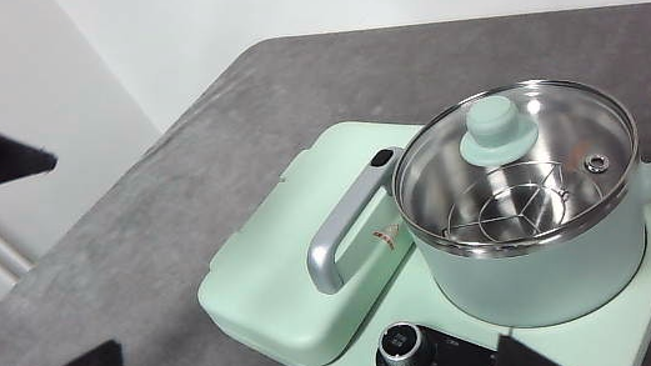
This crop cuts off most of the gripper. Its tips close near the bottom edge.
Is 12 cm more than the distance from the fingertips to the small mint-green steamer at [521, 191]?
Options: Yes | No
No

